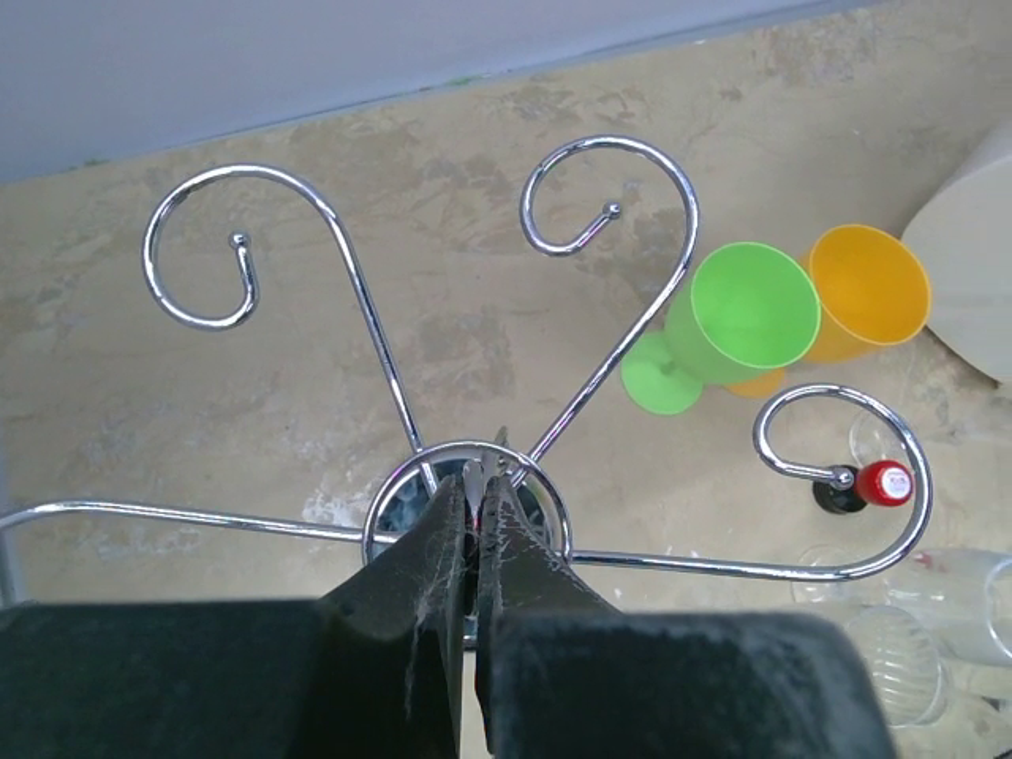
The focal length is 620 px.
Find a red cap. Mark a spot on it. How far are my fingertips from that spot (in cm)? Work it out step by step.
Where the fingertips would meet: pixel (479, 488), depth ≈ 14.8 cm
Red cap: pixel (883, 483), depth ≈ 45.8 cm
Forward = object depth - fingertip depth = 45.8 - 14.8 = 31.0 cm
Right of the fingertips ≈ 28.5 cm
Down from the fingertips ≈ 4.9 cm
Straight-line distance = √(forward² + right² + down²) = √(31.0² + 28.5² + 4.9²) = 42.4 cm
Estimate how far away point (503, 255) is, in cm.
54.7
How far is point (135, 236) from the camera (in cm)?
50.9
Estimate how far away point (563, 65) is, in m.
0.607
